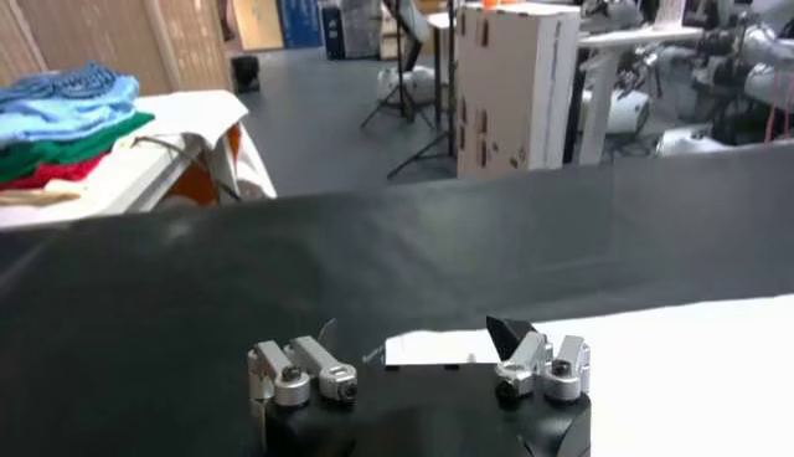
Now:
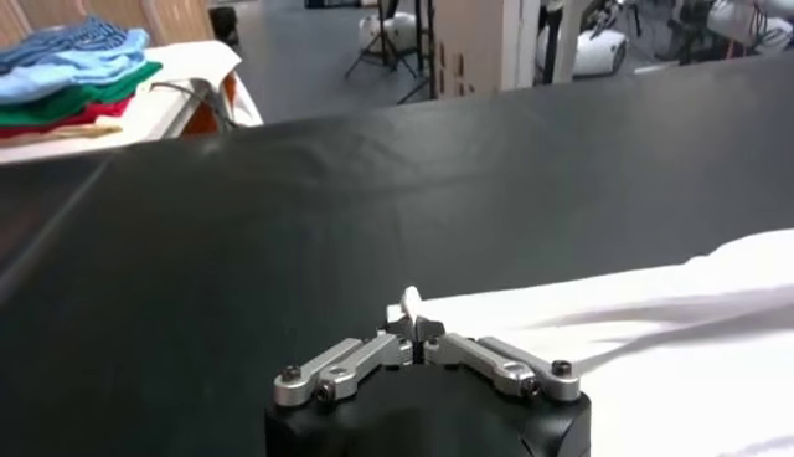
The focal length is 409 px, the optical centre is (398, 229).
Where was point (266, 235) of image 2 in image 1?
[218, 403]
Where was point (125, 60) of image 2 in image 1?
[107, 111]
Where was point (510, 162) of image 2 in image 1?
[592, 284]
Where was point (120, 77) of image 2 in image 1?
[95, 131]
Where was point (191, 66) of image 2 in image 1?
[188, 118]
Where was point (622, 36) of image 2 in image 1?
[645, 97]
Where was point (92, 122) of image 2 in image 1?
[41, 187]
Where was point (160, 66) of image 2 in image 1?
[151, 118]
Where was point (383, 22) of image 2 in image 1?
[402, 75]
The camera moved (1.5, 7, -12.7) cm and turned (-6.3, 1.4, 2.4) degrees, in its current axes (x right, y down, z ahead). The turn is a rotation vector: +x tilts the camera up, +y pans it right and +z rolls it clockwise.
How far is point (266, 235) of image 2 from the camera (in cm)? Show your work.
Same point in image 1: (218, 403)
Lens distortion: small
With the camera's turn undone = (218, 403) rotated by (6.3, -1.4, -2.4) degrees = (220, 361)
Disparity in y = 361 - 235 = 126 px
Pixels from centre = 361 - 229 = 132 px
Depth = (focal length * move down - pixels from centre * move ahead) / disparity = (409 * 7 - 132 * (-12.7)) / 126 = (2863 - (-1676.4)) / 126 = 4539.4 / 126 = 36.0 cm
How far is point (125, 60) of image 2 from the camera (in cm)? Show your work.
Same point in image 1: (107, 111)
Lens distortion: small
With the camera's turn undone = (107, 111) rotated by (6.3, -1.4, -2.4) degrees = (74, 71)
Disparity in x = 74 - 125 = -51 px
Pixels from centre = 74 - 398 = -324 px
Depth = (focal length * move right - pixels from centre * move ahead) / disparity = (409 * 1.5 - (-324) * (-12.7)) / (-51) = (613.5 - 4114.8) / (-51) = -3501.3 / (-51) = 68.7 cm
